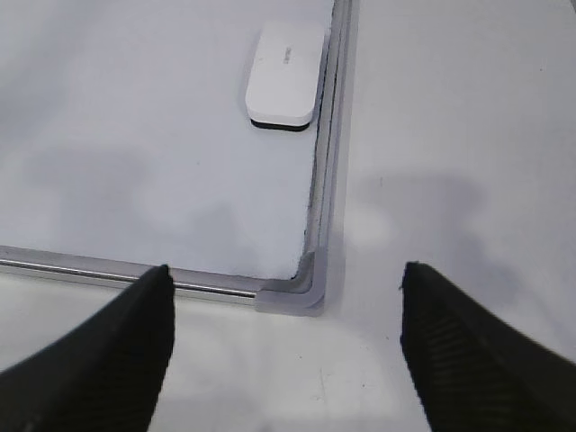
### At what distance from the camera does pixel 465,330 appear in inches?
3.3 in

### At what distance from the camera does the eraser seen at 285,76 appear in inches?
16.0 in

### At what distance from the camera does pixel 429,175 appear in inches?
14.8 in

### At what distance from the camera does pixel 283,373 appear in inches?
11.1 in

